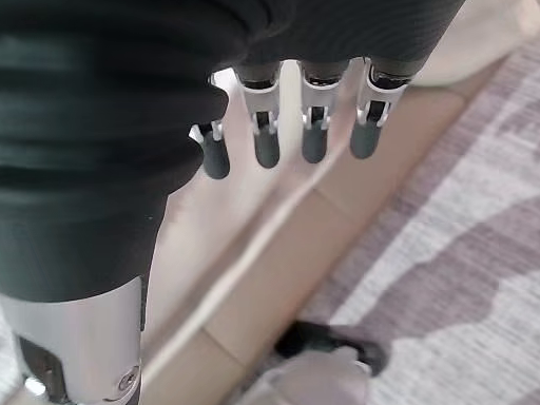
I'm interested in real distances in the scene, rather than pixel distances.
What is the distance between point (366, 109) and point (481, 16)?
416 mm

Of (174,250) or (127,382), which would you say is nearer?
(127,382)

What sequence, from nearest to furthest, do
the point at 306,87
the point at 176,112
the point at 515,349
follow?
the point at 176,112 < the point at 306,87 < the point at 515,349

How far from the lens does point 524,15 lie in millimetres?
471

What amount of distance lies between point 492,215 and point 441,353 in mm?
284

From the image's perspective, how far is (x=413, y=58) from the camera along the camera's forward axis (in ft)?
0.383

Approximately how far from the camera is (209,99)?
7.7cm

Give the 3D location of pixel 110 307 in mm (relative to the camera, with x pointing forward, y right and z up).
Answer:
(61, -29, -19)

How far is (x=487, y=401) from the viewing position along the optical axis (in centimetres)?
55.4

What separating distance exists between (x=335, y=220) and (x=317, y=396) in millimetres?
223

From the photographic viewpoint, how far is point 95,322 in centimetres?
6.0

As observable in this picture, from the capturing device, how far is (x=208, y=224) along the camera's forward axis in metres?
0.346

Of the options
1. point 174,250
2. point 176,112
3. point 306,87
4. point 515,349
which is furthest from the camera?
point 515,349

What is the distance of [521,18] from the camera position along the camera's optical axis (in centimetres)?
46.8

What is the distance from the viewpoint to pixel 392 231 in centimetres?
67.0

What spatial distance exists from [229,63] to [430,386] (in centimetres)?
68.8

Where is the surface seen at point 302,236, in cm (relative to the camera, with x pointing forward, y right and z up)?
(43.9, 4.2, -4.6)

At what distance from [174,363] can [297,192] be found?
0.877 feet

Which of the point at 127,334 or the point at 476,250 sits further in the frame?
the point at 476,250

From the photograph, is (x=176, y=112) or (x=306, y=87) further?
(x=306, y=87)

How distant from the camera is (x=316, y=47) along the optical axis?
0.100 meters

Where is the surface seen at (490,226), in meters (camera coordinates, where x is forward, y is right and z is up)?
(0.637, 0.430, -0.046)

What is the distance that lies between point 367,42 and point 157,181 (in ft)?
0.240
